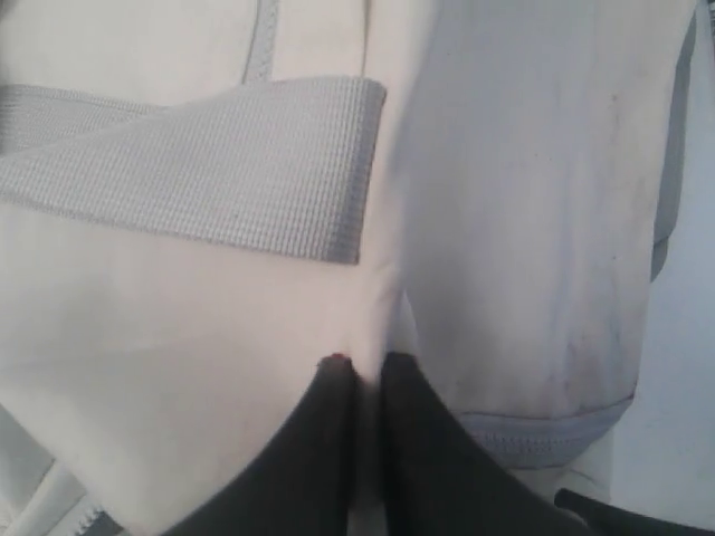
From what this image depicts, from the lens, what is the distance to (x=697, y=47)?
439mm

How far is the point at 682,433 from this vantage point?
427 mm

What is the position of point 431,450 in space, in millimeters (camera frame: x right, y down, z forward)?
(11, 31, 82)

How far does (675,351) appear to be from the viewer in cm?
42.3

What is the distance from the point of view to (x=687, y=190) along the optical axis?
431 millimetres

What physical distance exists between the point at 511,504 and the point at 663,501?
43.5cm

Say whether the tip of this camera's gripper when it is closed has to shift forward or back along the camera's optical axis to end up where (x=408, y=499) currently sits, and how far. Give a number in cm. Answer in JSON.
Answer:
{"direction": "back", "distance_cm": 4.2}

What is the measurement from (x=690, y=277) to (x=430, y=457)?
0.43 metres

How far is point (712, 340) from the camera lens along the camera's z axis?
45.2cm

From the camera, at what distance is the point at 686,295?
16.95 inches

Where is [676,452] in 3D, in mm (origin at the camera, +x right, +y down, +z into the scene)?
(244, 159, 423)

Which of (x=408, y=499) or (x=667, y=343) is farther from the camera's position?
(x=667, y=343)

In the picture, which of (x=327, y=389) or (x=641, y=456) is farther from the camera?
(x=641, y=456)

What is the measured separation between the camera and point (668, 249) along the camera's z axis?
41.7cm

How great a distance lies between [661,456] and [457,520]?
1.383ft

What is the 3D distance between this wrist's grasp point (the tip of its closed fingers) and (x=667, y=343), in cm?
38.0

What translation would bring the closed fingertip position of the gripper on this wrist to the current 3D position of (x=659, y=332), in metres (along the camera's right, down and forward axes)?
(0.223, 0.034, 0.292)

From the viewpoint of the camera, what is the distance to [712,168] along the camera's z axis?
451 millimetres

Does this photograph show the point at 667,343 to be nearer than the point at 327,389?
No

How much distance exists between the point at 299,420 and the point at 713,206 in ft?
1.56

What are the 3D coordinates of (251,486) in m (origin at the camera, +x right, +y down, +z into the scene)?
(-0.013, 0.031, 0.071)

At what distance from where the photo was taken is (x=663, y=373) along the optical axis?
41.3cm

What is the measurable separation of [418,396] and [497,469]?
0.02m

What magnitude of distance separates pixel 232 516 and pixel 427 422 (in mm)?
35
